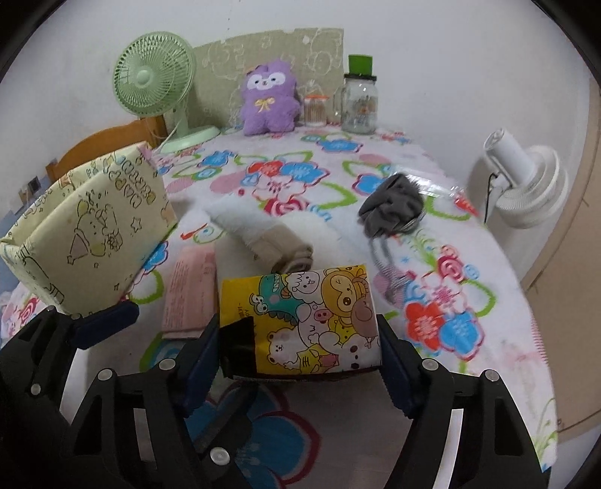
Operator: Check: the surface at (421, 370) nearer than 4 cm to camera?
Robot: no
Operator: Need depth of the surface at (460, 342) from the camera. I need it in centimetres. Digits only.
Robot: 11.7
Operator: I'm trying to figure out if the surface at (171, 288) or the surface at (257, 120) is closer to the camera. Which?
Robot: surface at (171, 288)
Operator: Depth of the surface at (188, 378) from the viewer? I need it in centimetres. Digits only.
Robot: 6.6
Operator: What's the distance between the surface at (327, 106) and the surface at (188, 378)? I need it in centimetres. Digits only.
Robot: 56.1
